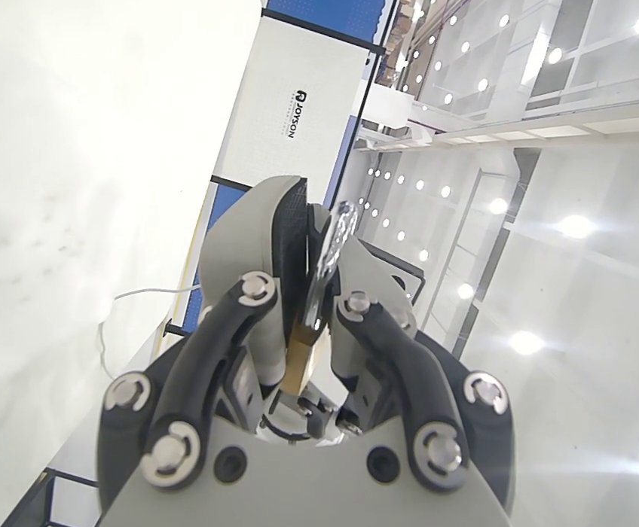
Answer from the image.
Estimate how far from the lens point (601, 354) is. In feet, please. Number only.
19.4

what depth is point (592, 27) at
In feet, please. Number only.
19.6

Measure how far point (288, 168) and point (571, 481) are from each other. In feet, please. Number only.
23.2

